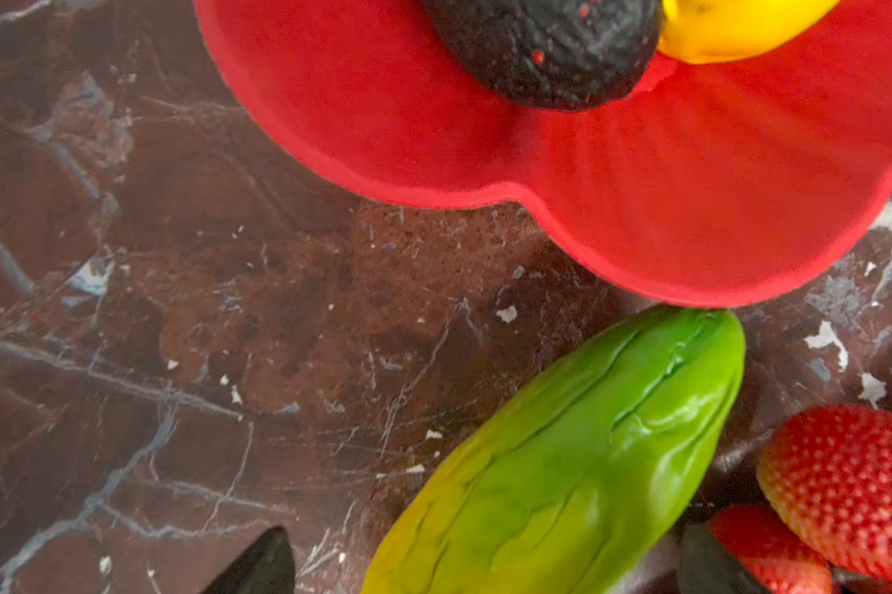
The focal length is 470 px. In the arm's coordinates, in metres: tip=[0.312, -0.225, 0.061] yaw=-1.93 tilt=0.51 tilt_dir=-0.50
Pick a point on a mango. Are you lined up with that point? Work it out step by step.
Mango: pixel (544, 509)
Spot straight below the gripper: (478, 534)
Error right in the image ≈ 0.014 m
Error up in the image ≈ 0.005 m
Image right, in the arm's axes = (cos(yaw), sin(yaw)) = (cos(-1.93), sin(-1.93)) = (-0.352, -0.936)
Image up, in the arm's axes = (-sin(yaw), cos(yaw)) = (0.936, -0.352)
Move = error right × image right + error up × image up = 0.014 × (-0.352, -0.936) + 0.005 × (0.936, -0.352) = (0.000, -0.015) m
New position = tip + move = (0.312, -0.225) + (0.000, -0.015) = (0.312, -0.240) m
Distance to move = √(0.000² + (-0.015)²) = 0.015 m
Lined up (within 0.02 m)? 0.015 < 0.02, so yes
